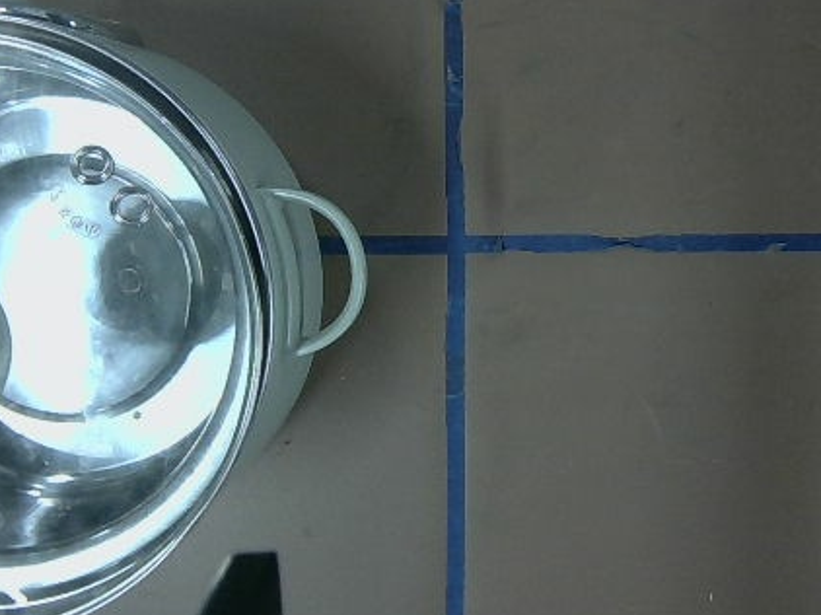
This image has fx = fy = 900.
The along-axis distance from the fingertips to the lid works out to 0.286m.
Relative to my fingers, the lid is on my left.
